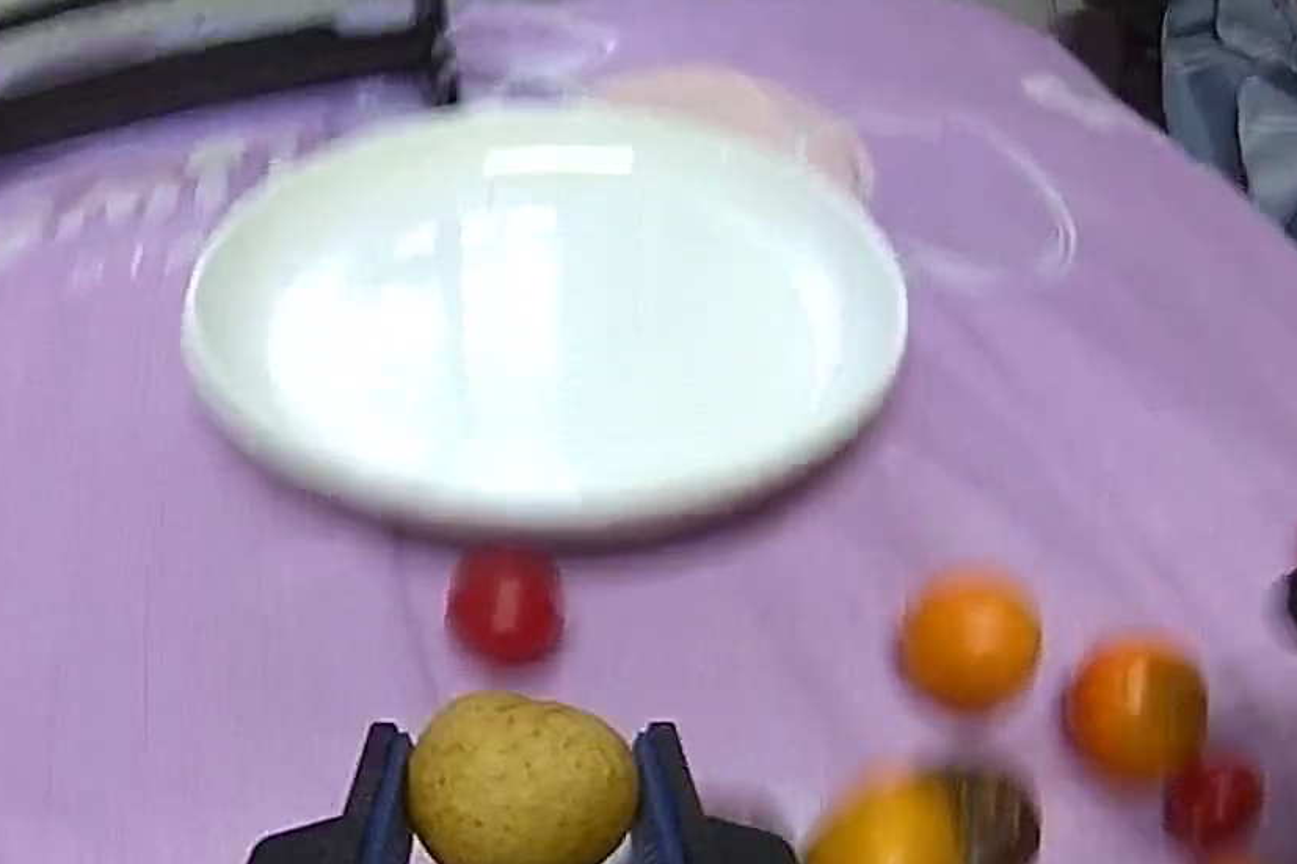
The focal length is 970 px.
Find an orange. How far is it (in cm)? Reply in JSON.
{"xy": [971, 635], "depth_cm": 22.4}
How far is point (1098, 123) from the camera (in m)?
0.468
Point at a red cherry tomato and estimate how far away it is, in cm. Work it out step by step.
Position in the image: (501, 607)
Edge pixels: (504, 549), (504, 665)
Apparent size = 665 - 549 = 116 px
Physical size ≈ 3.0 cm
Depth = focal length × physical size / apparent size = 970 × 3.0 / 116 = 25.1 cm
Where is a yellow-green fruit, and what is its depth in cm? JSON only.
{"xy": [518, 784], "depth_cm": 10.5}
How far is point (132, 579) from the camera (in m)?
0.277
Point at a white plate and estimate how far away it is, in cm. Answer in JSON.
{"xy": [483, 317], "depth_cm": 35.4}
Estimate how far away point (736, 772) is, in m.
0.233
